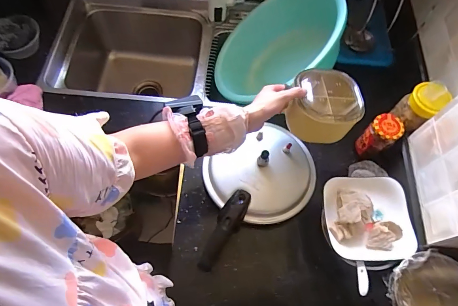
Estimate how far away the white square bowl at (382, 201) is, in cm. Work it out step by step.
Opposite edges: (324, 220), (411, 221)
Real span ≈ 17.9 cm
Span in pixels = √((411 - 324)² + (221 - 220)²) = 87 px
Focal length ≈ 310 px
Depth = focal length · real span / span in pixels = 310 · 17.9 / 87 = 63.8 cm
